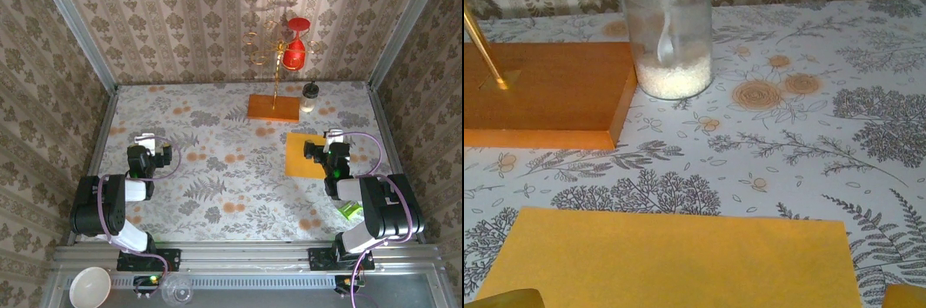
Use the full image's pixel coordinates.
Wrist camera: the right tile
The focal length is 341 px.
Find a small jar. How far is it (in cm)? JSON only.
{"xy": [665, 36], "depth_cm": 23.9}
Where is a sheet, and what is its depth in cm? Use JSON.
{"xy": [682, 297], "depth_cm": 17.2}
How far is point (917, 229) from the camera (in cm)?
19.4
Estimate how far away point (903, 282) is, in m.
0.173
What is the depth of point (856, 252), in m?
0.185
